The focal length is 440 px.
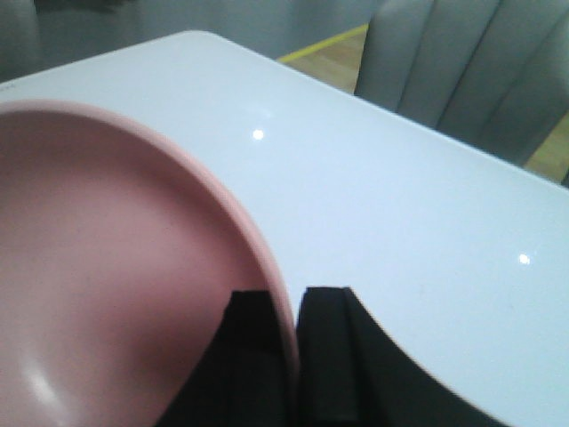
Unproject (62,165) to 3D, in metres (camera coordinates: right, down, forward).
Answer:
(-0.066, -0.011, 0.133)

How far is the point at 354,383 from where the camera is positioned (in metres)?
0.091

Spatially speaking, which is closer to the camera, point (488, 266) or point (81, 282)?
point (81, 282)

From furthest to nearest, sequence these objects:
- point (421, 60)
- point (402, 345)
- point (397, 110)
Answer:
point (397, 110) > point (421, 60) > point (402, 345)

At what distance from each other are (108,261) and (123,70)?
2.026 ft

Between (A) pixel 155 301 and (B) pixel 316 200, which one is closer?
(A) pixel 155 301

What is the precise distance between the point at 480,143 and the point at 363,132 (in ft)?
1.760

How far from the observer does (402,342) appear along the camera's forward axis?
0.391m

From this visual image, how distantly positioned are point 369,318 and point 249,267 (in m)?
0.048

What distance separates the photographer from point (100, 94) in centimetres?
63.6

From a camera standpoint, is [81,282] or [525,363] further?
[525,363]

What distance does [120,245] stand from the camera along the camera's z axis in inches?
6.07

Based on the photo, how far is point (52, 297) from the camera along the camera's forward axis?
158mm

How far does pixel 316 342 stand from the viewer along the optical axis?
0.102 meters

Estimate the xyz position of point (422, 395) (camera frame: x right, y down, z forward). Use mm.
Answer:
(26, 35, 81)

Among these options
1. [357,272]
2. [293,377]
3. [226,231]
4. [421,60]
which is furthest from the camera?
[421,60]

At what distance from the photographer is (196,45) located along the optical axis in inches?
31.43

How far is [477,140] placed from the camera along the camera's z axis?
1053mm

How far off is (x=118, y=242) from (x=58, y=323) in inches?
1.50

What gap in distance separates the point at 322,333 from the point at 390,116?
0.626m

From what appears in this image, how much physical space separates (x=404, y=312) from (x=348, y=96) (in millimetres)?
410

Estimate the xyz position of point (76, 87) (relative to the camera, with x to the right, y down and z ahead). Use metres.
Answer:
(-0.300, -0.168, 0.643)

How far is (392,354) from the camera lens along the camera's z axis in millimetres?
94
